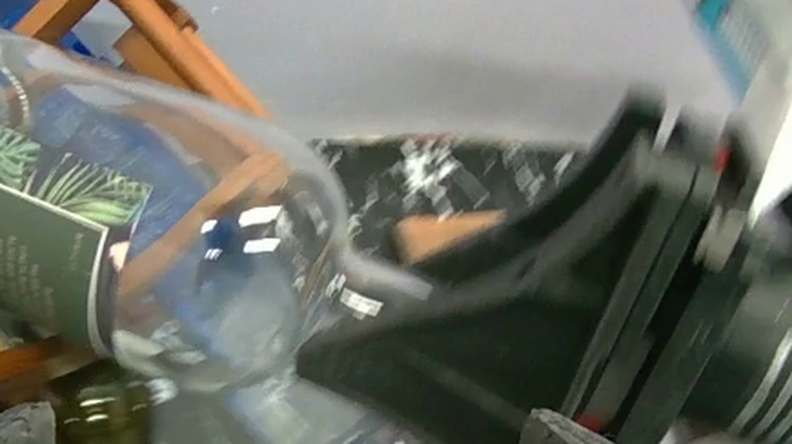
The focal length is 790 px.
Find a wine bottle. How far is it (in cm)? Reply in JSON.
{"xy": [46, 181], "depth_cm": 22.8}
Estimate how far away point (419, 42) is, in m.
0.601
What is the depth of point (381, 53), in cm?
59.7
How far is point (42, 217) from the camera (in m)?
0.226
